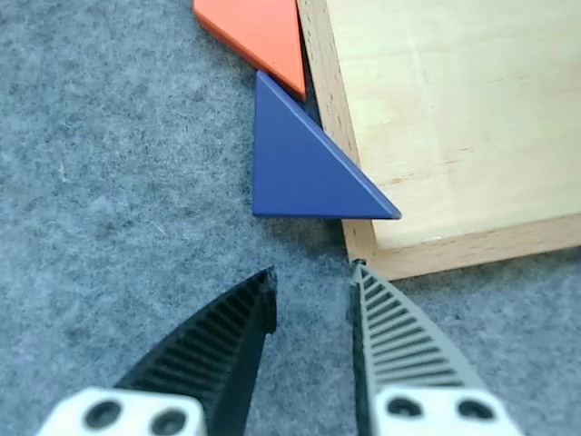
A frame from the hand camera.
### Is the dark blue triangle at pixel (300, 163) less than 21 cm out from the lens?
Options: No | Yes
Yes

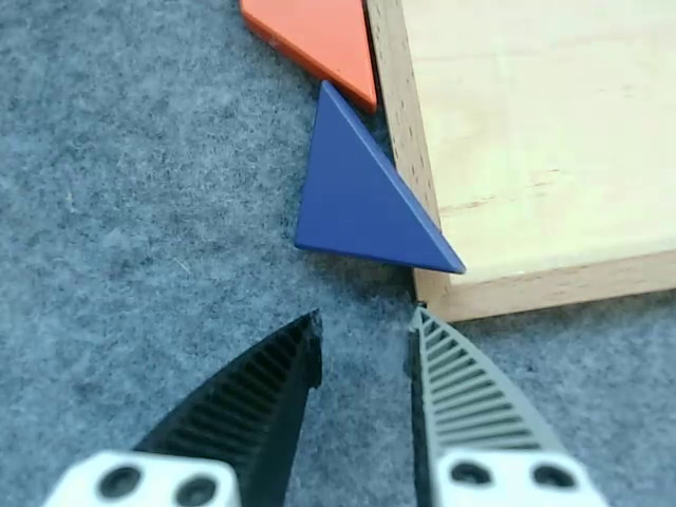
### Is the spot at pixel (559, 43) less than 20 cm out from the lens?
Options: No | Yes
Yes

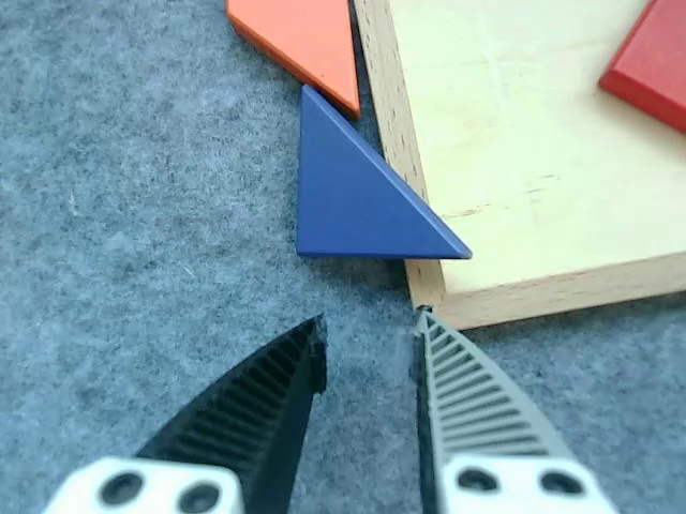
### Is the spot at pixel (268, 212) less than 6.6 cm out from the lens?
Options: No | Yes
No

